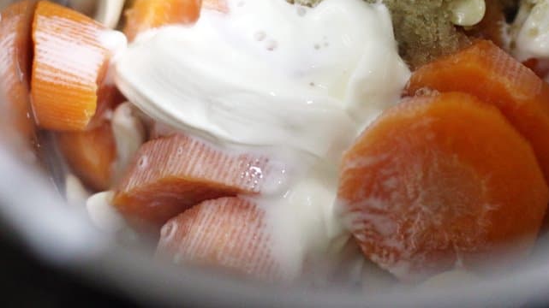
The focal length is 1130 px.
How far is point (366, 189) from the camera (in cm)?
16.5
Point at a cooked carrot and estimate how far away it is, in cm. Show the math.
Location: (439, 185)
Edge pixels: (340, 200), (539, 169)
Size in the image = sqrt((539 - 340)**2 + (200 - 169)**2) = 201 px
Actual size ~ 2.9 cm
Depth = focal length * actual size / size in the image = 1130 * 2.9 / 201 = 16.3 cm
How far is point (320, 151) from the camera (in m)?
0.170
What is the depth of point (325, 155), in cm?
17.0
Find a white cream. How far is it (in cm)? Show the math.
Location: (273, 94)
Edge pixels: (155, 30), (353, 140)
Size in the image = sqrt((353 - 155)**2 + (140 - 30)**2) = 227 px
Actual size ~ 3.5 cm
Depth = focal length * actual size / size in the image = 1130 * 3.5 / 227 = 17.4 cm
